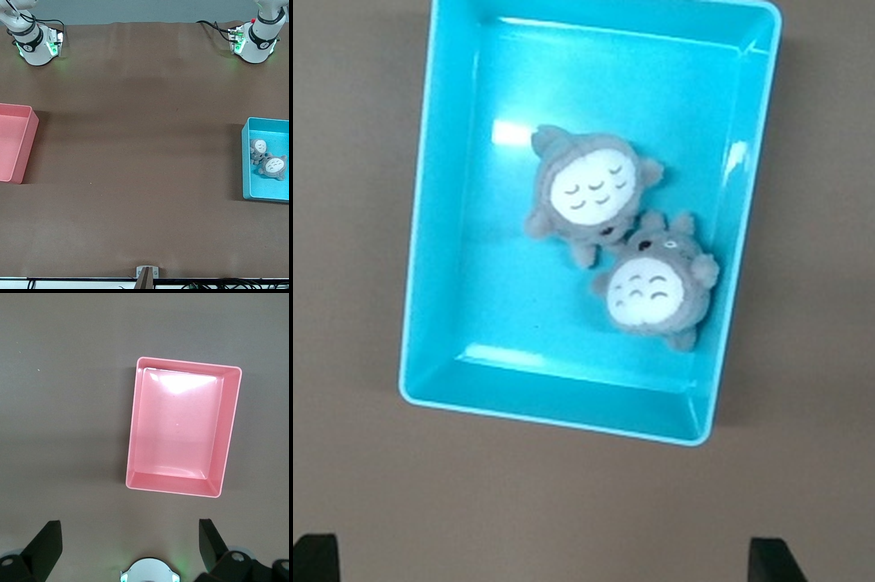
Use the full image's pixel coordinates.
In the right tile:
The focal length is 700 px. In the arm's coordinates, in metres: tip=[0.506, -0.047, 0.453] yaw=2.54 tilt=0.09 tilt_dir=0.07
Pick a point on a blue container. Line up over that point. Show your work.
Blue container: pixel (424, 237)
Spot straight below the gripper: (612, 311)
Gap right in the image ≈ -0.143 m
Gap up in the image ≈ 0.069 m
Image right, in the arm's axes = (cos(yaw), sin(yaw)) = (cos(2.54), sin(2.54)) = (-0.824, 0.566)
Image up, in the arm's axes = (-sin(yaw), cos(yaw)) = (-0.566, -0.824)
Move = gap right · image right + gap up · image up = -0.143 · (-0.824, 0.566) + 0.069 · (-0.566, -0.824) = (0.079, -0.138) m
Target = tip + move = (0.506, -0.047) + (0.079, -0.138) = (0.585, -0.185) m
Distance to move = √(0.079² + (-0.138)²) = 0.159 m
Already lined up (within 0.02 m)? 0.159 ≥ 0.02, so no
